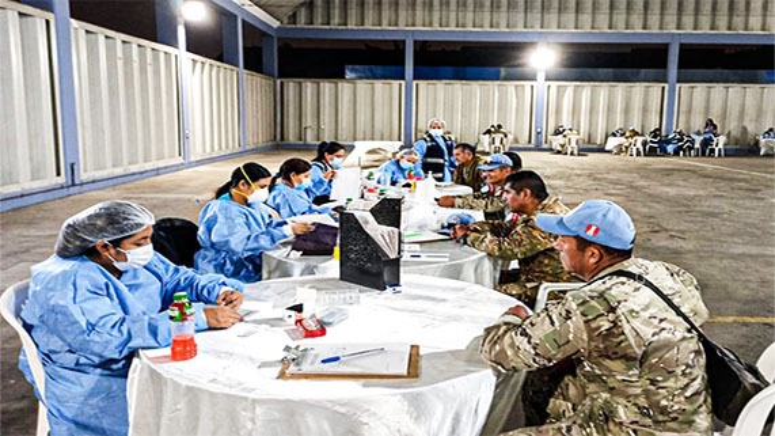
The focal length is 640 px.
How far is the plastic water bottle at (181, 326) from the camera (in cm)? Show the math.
Opposite edges: (181, 291), (183, 361)
Physical size parallel to the image plane ≈ 21.3 cm
Apparent size = sqrt((183 - 181)^2 + (361 - 291)^2) = 70 px
Depth = focal length * physical size / apparent size = 640 * 21.3 / 70 = 194.7 cm
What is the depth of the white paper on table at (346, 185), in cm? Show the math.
Opposite edges: (343, 167), (343, 204)
Physical size parallel to the image plane ≈ 31.6 cm
Apparent size = 204 - 167 = 37 px
Depth = focal length * physical size / apparent size = 640 * 31.6 / 37 = 546.6 cm
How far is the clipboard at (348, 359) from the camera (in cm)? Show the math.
Opposite edges: (281, 361), (420, 361)
Physical size parallel to the image plane ≈ 39.0 cm
Apparent size = 420 - 281 = 139 px
Depth = focal length * physical size / apparent size = 640 * 39.0 / 139 = 179.6 cm
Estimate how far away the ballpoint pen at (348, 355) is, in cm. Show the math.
Opposite edges: (320, 362), (385, 348)
Physical size parallel to the image plane ≈ 20.1 cm
Apparent size = sqrt((385 - 320)^2 + (362 - 348)^2) = 66 px
Depth = focal length * physical size / apparent size = 640 * 20.1 / 66 = 194.9 cm
